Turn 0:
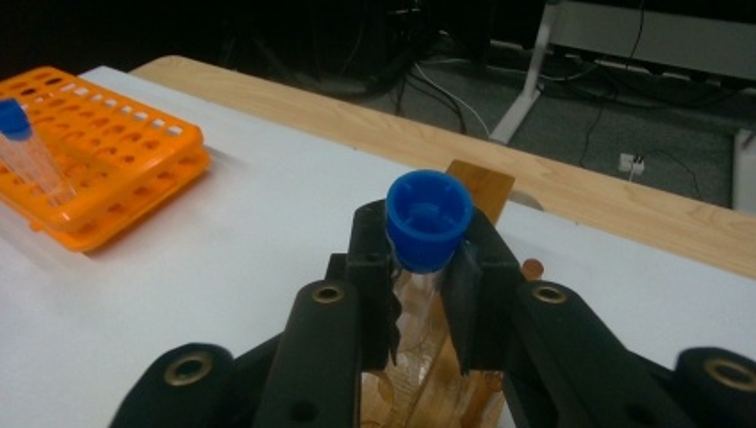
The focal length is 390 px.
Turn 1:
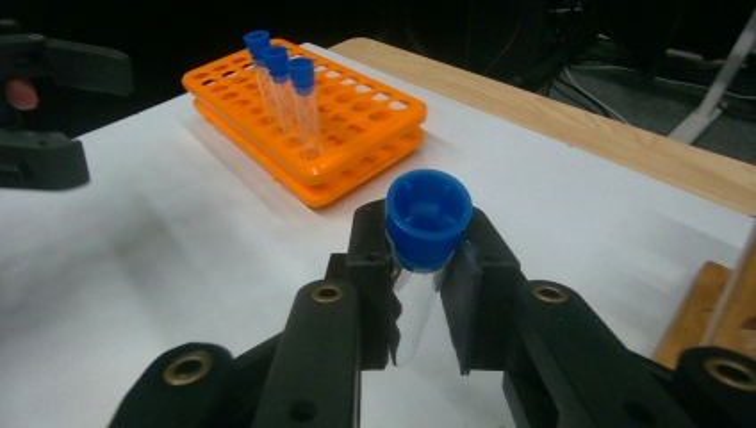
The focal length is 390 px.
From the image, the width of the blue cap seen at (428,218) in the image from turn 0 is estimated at 1.8 cm.
